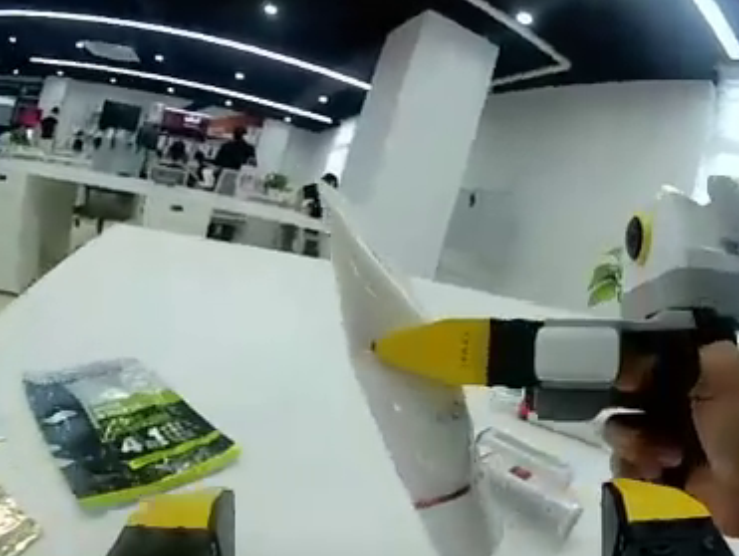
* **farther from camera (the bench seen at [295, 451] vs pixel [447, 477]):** bench seen at [295, 451]
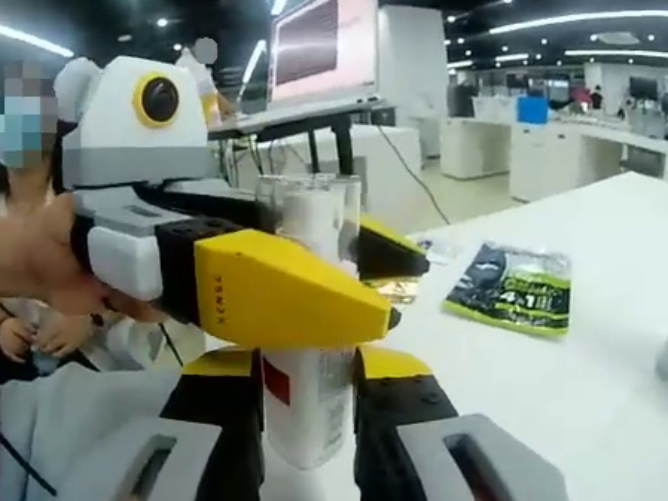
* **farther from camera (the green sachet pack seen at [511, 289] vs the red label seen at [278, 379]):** green sachet pack
